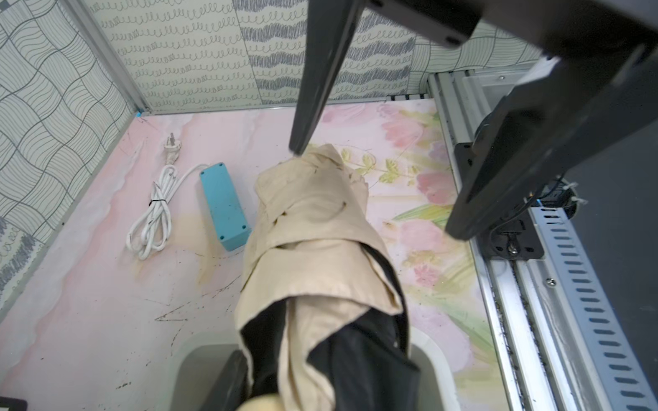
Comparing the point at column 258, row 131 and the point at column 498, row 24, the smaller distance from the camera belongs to the point at column 498, row 24.
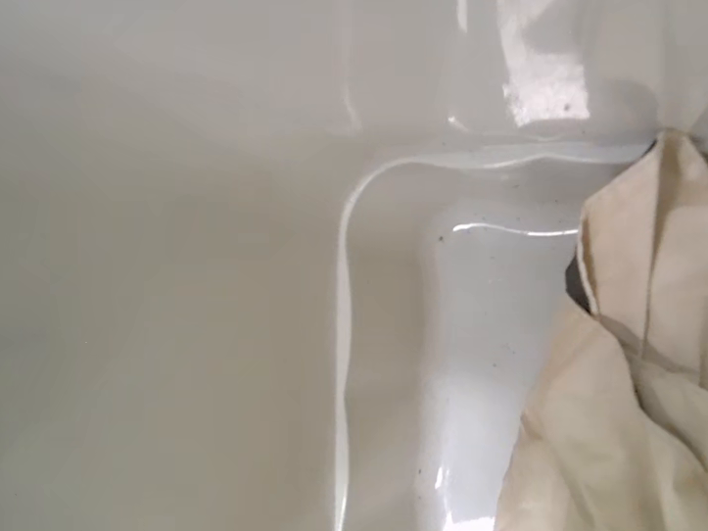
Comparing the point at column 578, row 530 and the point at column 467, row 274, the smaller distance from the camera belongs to the point at column 578, row 530.
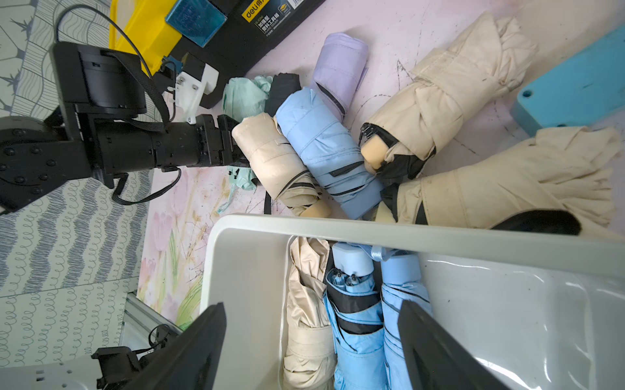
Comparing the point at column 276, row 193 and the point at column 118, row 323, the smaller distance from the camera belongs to the point at column 276, row 193.
